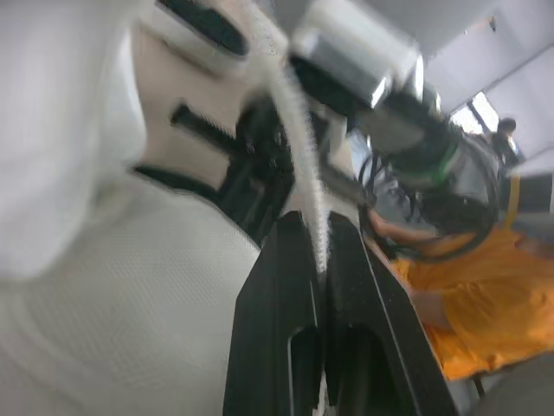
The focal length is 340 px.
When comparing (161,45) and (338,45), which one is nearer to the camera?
(338,45)

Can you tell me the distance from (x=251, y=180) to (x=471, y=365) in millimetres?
952

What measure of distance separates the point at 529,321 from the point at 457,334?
0.537 feet

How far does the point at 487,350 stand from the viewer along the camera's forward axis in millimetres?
848

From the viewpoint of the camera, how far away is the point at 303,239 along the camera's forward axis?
0.070 metres

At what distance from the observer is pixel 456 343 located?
0.863 meters

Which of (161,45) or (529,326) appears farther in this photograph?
(529,326)

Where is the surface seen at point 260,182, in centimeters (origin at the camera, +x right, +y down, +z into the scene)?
(-0.9, -1.3, 18.1)

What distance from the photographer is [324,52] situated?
0.119m

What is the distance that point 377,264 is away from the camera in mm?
66

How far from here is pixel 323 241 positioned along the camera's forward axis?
0.228 feet

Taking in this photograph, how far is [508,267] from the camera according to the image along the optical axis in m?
0.878

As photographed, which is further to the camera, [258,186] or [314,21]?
[258,186]

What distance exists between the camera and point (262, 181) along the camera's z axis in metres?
0.181

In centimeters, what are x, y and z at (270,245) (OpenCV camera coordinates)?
(-0.1, 0.8, 7.0)

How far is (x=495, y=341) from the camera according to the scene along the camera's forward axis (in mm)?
834

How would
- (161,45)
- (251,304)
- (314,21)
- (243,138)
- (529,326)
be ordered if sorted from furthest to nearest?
1. (529,326)
2. (161,45)
3. (243,138)
4. (314,21)
5. (251,304)

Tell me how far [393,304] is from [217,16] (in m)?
0.352

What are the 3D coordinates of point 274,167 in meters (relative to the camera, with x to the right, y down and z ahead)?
(-0.002, -0.020, 0.178)

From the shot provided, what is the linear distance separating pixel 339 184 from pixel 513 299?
2.891ft

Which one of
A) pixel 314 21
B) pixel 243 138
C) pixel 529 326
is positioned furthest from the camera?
pixel 529 326

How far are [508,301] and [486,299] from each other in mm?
47

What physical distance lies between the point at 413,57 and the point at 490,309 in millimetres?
915
